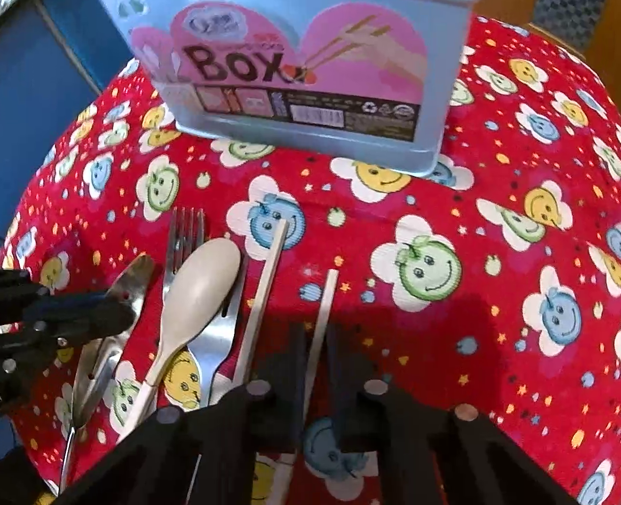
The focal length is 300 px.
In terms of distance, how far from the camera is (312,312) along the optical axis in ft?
0.416

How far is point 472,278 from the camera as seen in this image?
0.375 feet

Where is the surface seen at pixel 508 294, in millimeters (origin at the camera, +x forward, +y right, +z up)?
(109, 88, -18)

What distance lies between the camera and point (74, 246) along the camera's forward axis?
165 millimetres

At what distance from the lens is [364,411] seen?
0.242 feet

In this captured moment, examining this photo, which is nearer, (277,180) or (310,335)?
(310,335)

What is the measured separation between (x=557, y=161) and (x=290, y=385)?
0.211 metres

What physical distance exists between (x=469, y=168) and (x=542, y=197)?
5.1 cm

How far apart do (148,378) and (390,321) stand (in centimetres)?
11.5

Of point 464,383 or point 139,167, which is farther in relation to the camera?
point 139,167

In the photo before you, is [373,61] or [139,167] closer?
[373,61]

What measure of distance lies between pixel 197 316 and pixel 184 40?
0.130 meters

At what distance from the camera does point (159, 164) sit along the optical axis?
0.161 meters

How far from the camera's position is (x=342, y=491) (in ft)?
0.305

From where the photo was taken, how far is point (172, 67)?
128 mm

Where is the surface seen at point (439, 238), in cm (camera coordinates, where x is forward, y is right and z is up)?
(12.1, 5.7, 0.6)

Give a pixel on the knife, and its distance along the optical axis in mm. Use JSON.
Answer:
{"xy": [134, 274], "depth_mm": 138}

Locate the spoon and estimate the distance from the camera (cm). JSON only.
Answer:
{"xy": [202, 283], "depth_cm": 12.7}

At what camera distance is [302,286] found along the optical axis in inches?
5.18
